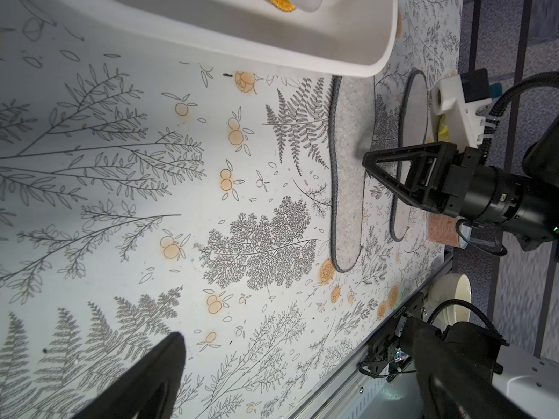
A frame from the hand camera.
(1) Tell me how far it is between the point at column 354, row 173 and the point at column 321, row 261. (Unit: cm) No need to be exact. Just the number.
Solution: 11
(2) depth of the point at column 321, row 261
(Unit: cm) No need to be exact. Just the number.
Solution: 28
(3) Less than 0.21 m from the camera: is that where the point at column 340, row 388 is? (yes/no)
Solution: no
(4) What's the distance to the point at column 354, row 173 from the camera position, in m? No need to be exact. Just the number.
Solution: 0.30
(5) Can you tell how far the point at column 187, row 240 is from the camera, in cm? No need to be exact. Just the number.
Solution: 18
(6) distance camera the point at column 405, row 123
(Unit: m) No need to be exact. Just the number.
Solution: 0.36
